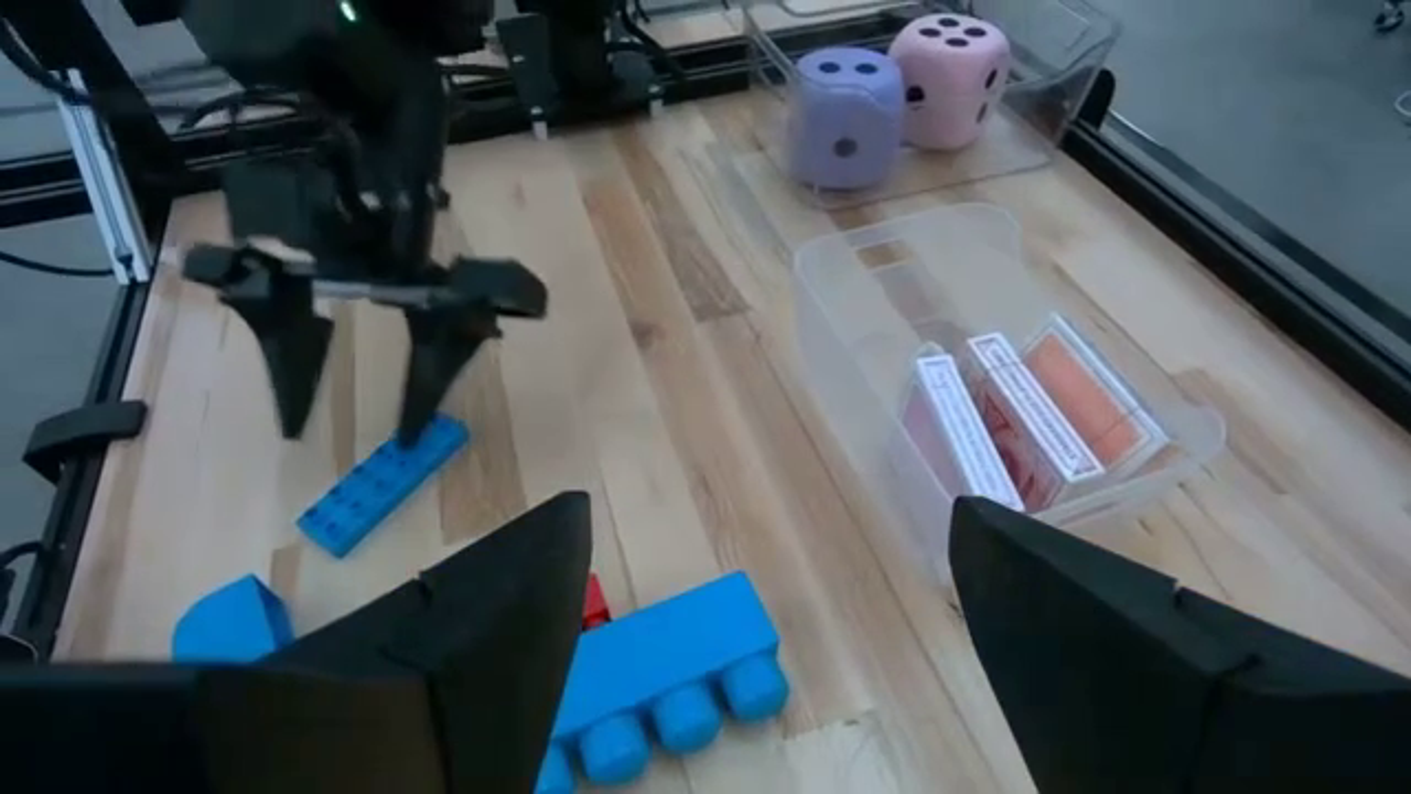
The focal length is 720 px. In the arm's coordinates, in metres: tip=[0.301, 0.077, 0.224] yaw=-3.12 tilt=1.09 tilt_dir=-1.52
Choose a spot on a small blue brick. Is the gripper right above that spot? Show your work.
Small blue brick: at (389, 475)
Going straight down, the gripper lands: below the image
Gap right in the image ~ -0.194 m
Gap up in the image ~ 0.172 m
Image right, in the arm's axes = (cos(yaw), sin(yaw)) = (cos(-3.12), sin(-3.12)) = (-1.000, -0.022)
Image up, in the arm's axes = (-sin(yaw), cos(yaw)) = (0.022, -1.000)
Move = gap right * image right + gap up * image up = -0.194 * (-1.000, -0.022) + 0.172 * (0.022, -1.000) = (0.198, -0.168) m
Target = tip + move = (0.301, 0.077) + (0.198, -0.168) = (0.499, -0.091) m
Distance to move = sqrt(0.198**2 + (-0.168)**2) = 0.260 m
Lined up (within 0.02 m)? 0.260 >= 0.02, so no
